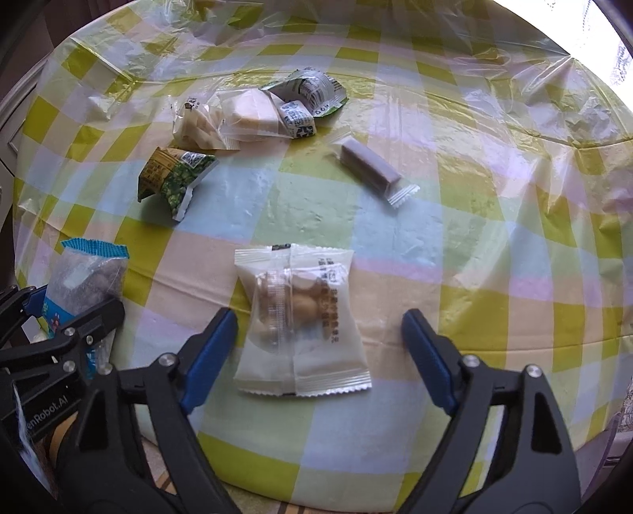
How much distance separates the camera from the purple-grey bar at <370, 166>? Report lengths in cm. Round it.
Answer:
14 centimetres
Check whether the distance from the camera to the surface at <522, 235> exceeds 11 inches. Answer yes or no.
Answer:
no
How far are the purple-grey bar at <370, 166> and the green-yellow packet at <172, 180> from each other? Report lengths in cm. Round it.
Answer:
13 centimetres
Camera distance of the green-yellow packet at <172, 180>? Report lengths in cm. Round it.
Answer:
13 centimetres
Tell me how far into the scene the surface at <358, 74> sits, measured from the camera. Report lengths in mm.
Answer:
223 millimetres
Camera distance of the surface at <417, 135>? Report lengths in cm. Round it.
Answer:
18 centimetres
